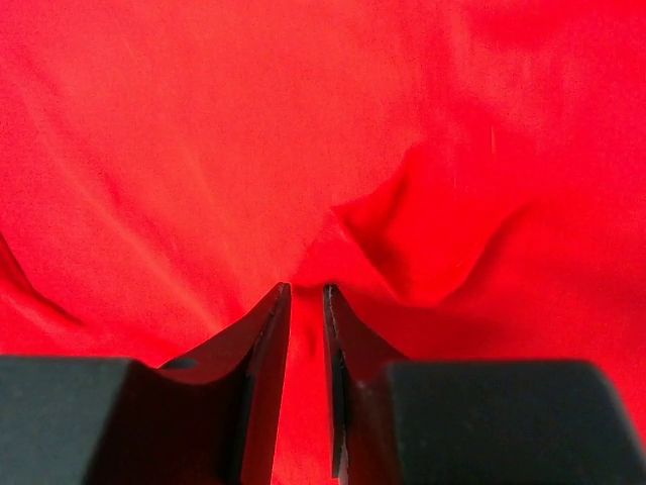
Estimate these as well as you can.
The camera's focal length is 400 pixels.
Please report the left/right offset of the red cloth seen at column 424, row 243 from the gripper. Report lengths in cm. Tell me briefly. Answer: From here, 4.7 cm to the right.
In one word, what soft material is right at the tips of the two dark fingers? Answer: Fabric
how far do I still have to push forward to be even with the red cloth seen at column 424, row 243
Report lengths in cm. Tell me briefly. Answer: 2.1 cm.
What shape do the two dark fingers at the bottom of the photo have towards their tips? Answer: Tapered to a point
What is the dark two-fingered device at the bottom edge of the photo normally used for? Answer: Picking up objects
